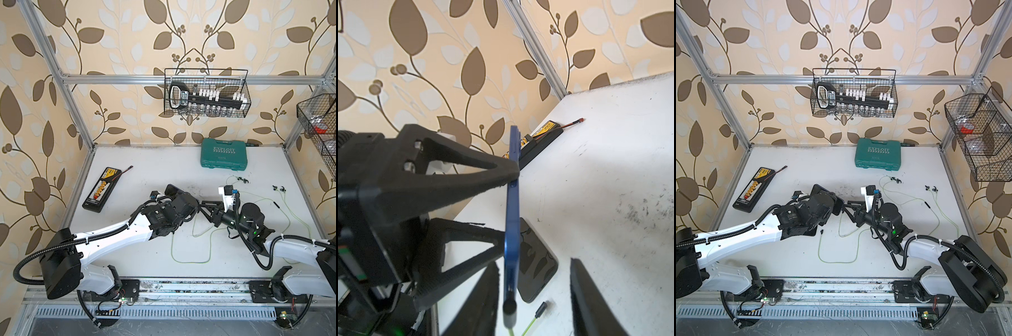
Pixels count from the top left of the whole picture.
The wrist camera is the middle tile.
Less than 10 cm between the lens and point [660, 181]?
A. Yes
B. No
B

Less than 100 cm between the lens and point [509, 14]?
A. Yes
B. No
A

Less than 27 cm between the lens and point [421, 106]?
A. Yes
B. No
B

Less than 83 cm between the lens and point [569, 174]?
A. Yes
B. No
A

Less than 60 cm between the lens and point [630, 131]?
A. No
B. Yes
B

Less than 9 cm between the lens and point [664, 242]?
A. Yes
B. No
B

